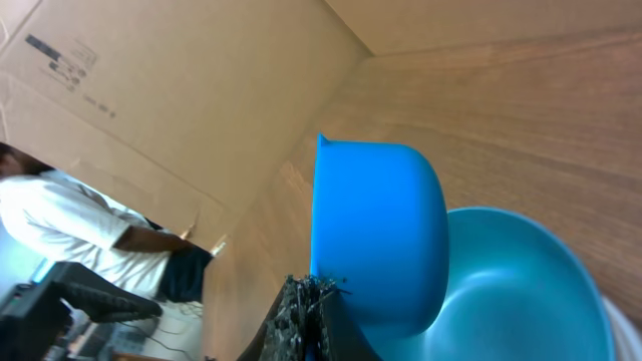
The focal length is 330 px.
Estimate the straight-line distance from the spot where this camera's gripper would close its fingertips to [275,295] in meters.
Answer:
0.525

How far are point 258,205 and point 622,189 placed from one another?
80.5 cm

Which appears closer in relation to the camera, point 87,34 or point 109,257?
point 87,34

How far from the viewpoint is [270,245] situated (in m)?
0.726

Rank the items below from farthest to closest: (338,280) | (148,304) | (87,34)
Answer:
(87,34)
(148,304)
(338,280)

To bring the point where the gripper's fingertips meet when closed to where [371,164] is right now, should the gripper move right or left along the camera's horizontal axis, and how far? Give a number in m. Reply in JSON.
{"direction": "right", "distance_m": 0.019}

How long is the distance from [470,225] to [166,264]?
1.323 meters

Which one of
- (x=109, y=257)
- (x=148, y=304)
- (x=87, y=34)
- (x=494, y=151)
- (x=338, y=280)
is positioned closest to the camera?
(x=338, y=280)

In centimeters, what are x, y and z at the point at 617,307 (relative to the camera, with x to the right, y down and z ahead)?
(20.7, 8.9, 22.3)

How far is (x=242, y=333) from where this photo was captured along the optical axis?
601mm

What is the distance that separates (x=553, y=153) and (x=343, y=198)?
1.043 ft

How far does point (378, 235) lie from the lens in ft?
0.330

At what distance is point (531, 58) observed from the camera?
42.4cm

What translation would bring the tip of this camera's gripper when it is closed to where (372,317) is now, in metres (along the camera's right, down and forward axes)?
(0.017, 0.008, 0.004)

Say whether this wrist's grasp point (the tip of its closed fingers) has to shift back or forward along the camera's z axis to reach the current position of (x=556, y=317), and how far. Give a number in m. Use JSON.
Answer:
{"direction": "forward", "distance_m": 0.113}

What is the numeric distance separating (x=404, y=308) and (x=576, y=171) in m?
0.293

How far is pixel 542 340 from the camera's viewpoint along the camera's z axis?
0.209 metres

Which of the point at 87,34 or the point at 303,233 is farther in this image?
the point at 87,34

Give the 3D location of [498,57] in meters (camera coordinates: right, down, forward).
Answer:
(0.266, -0.179, 0.478)

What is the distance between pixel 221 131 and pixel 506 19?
2.434 feet

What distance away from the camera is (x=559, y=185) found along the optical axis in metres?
0.303

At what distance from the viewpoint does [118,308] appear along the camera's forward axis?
10.17 inches

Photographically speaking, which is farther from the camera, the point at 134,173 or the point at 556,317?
the point at 134,173

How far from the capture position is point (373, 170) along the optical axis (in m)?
0.111

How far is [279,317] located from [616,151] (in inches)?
13.54

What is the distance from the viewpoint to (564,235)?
10.81 inches

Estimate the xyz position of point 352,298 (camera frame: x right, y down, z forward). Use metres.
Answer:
(0.010, 0.036, 0.098)
